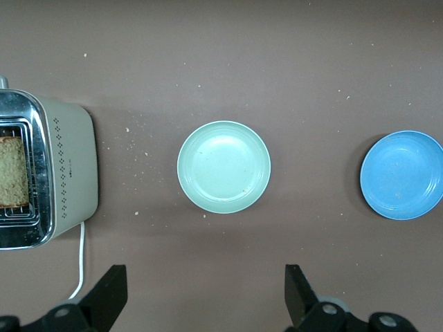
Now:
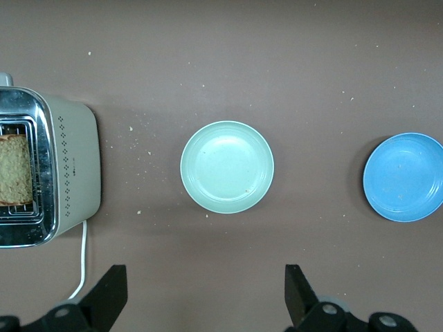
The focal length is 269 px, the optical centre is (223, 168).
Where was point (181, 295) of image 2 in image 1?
[179, 296]
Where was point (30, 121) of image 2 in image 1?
[26, 123]
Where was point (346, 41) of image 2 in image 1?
[341, 39]
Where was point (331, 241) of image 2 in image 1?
[329, 239]
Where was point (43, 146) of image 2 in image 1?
[38, 148]
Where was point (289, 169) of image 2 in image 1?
[286, 168]
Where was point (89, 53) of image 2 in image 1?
[85, 55]
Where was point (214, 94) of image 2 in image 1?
[210, 94]
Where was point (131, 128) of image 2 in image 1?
[127, 130]
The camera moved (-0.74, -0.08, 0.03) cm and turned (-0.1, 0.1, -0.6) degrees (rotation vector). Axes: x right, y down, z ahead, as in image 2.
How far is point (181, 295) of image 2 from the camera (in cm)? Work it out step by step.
Same point in image 1: (179, 296)
Lens distortion: small
Corrected for the turn = (179, 296) rotated by (0.1, -0.1, 0.6) degrees = (177, 295)
Disparity in x = 177 - 181 = -4 px, too small to triangulate
Estimated depth ≈ 61.8 cm
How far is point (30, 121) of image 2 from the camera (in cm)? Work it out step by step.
Same point in image 1: (26, 123)
Lens distortion: small
Corrected for the turn = (26, 123) rotated by (0.1, -0.1, 0.6) degrees = (26, 120)
Disparity in x = 26 - 30 = -4 px, too small to triangulate
Estimated depth ≈ 39.6 cm
